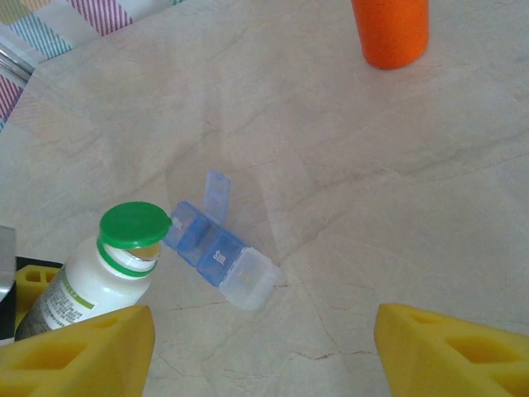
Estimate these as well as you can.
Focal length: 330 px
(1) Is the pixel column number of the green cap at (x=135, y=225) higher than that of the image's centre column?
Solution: no
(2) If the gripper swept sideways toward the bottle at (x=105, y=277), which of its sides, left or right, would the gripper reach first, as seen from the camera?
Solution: right
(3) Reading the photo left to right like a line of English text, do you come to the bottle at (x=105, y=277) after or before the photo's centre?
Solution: before
